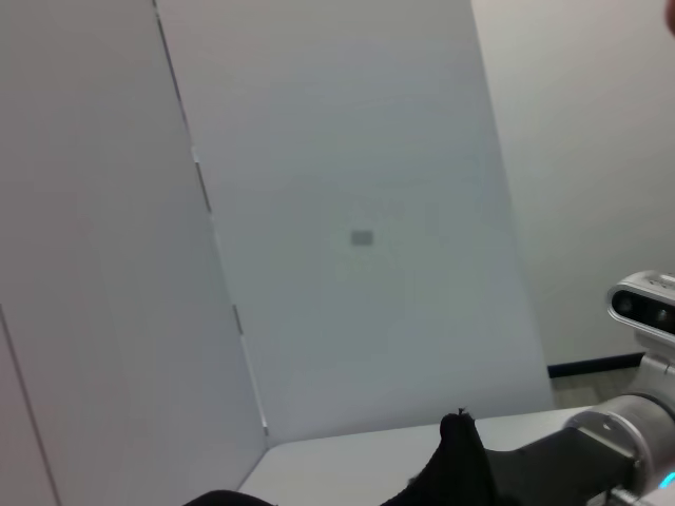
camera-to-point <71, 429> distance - 564 millimeters
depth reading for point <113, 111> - 726 millimeters
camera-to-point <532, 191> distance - 2205 millimeters
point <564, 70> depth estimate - 2107 millimeters
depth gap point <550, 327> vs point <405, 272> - 1440 millimeters
